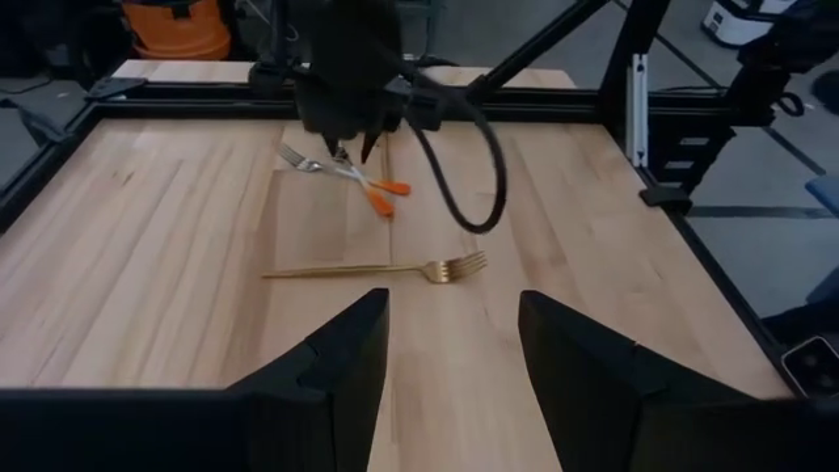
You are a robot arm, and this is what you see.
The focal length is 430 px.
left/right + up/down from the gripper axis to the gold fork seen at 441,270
0.7 cm to the right, then 11.7 cm down
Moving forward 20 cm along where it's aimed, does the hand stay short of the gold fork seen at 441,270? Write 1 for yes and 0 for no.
1
